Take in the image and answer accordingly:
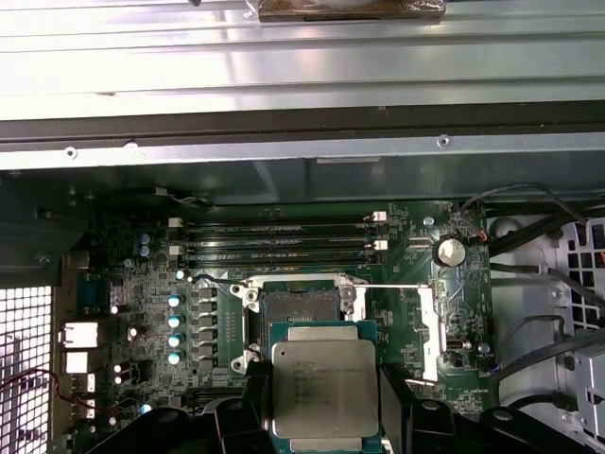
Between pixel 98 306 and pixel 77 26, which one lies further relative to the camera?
pixel 77 26

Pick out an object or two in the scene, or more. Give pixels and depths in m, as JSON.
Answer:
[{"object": "chip", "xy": [326, 386], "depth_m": 0.146}, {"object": "open socket", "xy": [301, 305], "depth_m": 0.276}]

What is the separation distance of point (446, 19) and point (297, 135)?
0.26m

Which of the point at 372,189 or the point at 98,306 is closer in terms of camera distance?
the point at 372,189

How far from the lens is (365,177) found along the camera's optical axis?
0.701 ft

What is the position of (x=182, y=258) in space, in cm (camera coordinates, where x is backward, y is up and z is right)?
(-27.3, -1.9, -8.7)

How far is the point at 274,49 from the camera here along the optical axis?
316 millimetres

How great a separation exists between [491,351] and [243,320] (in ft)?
0.60

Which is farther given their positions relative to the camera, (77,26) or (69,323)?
(77,26)

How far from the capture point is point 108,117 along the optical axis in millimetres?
138

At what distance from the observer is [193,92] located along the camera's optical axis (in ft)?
1.03

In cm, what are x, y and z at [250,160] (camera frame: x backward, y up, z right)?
(-13.9, 2.7, -1.9)

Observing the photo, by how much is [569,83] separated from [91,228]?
40.1cm

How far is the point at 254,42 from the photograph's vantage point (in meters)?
0.32

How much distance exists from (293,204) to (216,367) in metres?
0.13

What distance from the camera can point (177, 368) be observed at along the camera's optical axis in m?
0.28

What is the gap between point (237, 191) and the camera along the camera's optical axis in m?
0.25

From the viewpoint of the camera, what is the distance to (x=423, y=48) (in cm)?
31.1
